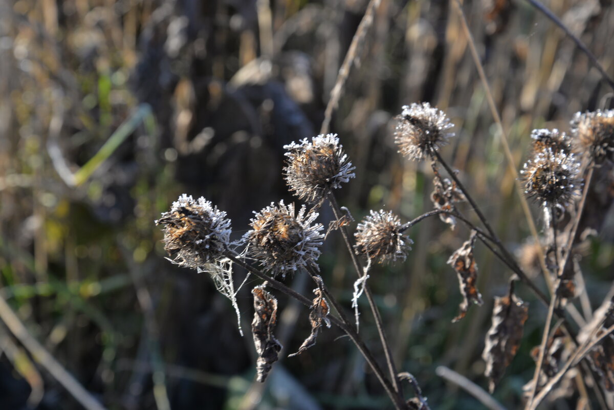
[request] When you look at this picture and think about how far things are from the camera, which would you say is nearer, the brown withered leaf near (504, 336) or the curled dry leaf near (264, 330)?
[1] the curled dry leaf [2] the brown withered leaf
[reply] 1
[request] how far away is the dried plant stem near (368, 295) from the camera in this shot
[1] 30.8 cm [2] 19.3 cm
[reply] 1
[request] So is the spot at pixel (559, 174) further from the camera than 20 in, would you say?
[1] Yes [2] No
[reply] 2
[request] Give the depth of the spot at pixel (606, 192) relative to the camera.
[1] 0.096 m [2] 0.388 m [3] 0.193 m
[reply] 2
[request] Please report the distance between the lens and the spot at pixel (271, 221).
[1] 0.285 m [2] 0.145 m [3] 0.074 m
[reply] 1
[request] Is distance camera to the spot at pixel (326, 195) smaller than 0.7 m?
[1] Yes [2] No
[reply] 1
